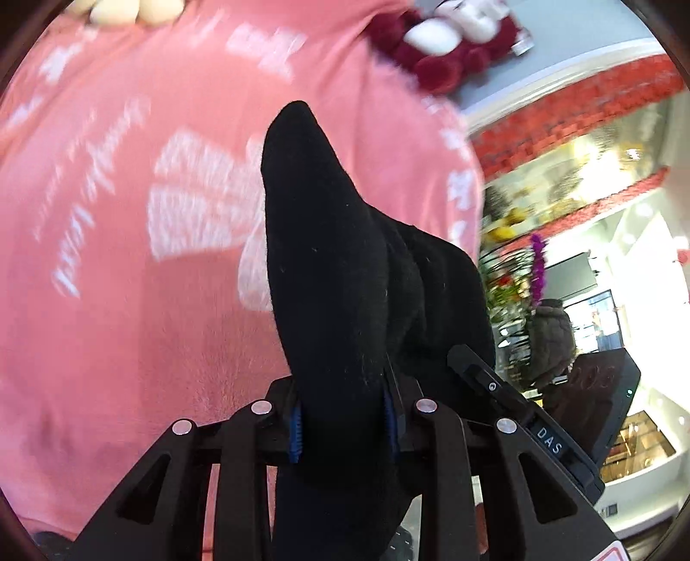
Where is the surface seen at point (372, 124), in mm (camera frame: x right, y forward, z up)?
(70, 627, 453)

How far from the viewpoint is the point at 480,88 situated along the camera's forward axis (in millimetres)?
693

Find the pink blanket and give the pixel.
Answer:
[108, 302]

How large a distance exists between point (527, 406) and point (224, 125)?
0.477 m

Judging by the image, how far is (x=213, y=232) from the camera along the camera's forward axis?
0.263m

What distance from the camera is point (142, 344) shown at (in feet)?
0.590

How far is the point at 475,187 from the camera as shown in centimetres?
67.2

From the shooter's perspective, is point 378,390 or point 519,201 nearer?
point 378,390

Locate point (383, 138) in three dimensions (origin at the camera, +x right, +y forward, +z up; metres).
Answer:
(0.097, 0.619, 0.398)

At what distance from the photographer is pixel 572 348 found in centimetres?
191.3

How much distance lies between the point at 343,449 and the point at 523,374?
329.5 centimetres

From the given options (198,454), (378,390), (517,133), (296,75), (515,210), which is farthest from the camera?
(515,210)

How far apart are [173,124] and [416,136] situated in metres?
0.591

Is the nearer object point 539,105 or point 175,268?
point 175,268

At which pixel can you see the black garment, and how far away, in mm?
[341,276], 86 mm

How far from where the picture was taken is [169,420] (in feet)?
0.579

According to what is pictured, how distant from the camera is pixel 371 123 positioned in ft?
2.059

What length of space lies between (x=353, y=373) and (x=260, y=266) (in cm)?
23.6

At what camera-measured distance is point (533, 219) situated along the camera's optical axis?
140.8cm
